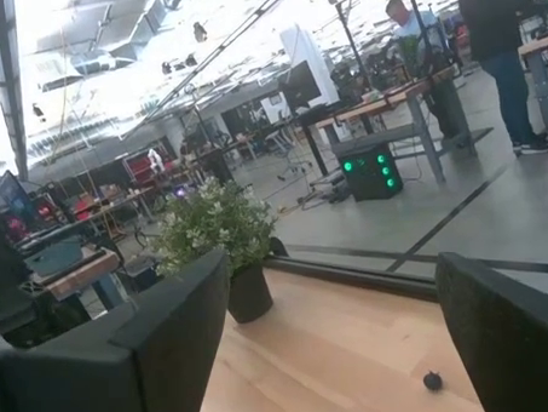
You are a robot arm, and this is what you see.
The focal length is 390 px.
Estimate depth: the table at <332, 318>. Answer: approx. 49.3cm
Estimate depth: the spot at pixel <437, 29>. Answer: approx. 311.4cm
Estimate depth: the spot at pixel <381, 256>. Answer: approx. 242.8cm
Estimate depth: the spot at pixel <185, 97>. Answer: approx. 418.3cm
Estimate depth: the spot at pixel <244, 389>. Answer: approx. 43.6cm
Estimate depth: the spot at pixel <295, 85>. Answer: approx. 370.1cm
